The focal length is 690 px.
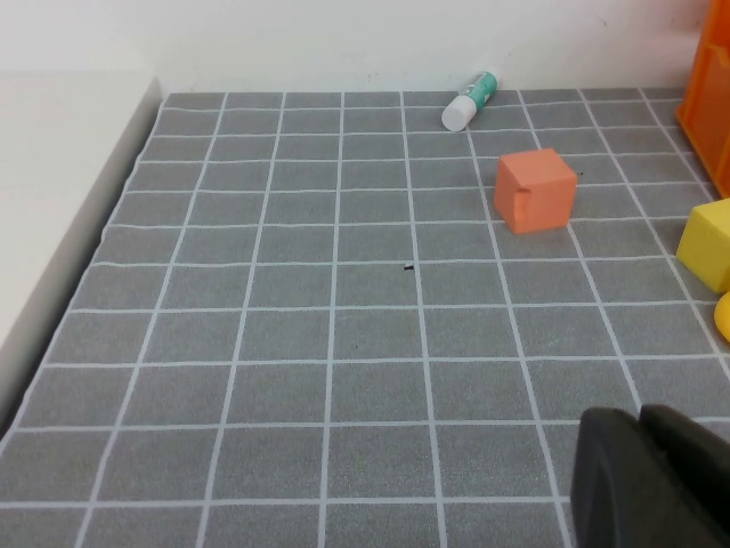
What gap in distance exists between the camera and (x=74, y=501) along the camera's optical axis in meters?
0.296

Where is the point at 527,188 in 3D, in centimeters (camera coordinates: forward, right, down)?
(41.5, 10.0, -5.7)

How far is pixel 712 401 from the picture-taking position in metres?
0.332

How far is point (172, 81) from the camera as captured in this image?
589 mm

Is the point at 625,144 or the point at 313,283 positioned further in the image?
the point at 625,144

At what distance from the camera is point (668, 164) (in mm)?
488

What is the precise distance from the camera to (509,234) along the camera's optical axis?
43.4 cm

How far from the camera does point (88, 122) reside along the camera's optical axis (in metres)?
0.525

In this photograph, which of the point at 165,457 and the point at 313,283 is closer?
the point at 165,457

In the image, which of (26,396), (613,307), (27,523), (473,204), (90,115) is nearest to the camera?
(27,523)

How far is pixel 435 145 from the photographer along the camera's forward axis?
0.516 m

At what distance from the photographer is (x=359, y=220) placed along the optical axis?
44.8cm

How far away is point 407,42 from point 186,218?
240 mm

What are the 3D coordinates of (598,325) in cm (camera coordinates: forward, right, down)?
(37.2, 12.8, 2.3)

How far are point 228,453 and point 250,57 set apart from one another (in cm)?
37.1

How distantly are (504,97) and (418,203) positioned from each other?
0.546 ft

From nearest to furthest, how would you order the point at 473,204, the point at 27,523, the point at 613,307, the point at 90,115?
the point at 27,523 → the point at 613,307 → the point at 473,204 → the point at 90,115

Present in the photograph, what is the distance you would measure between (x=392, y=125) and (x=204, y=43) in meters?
0.170

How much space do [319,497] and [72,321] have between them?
7.03 inches

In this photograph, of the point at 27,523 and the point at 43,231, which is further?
the point at 43,231

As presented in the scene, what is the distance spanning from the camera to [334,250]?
1.395 ft

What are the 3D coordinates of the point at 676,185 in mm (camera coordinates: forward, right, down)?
(470, 214, -66)

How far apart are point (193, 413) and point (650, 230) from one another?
29.7cm
